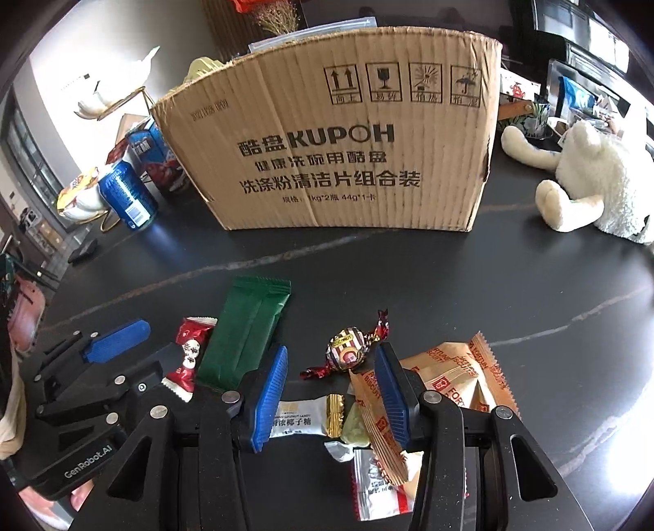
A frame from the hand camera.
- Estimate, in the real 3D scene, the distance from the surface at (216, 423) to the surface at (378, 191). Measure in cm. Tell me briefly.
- Looks like 16.4 cm.
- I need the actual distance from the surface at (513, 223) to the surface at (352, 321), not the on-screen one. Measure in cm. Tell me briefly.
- About 17.1 cm apart.
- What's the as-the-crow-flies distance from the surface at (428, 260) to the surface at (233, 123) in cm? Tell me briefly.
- ~16.8 cm
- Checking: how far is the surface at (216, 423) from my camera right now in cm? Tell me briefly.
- Looks like 6.1 cm.
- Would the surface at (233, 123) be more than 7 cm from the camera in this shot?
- yes
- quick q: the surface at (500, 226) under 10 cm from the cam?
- no
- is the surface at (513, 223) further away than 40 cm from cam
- no
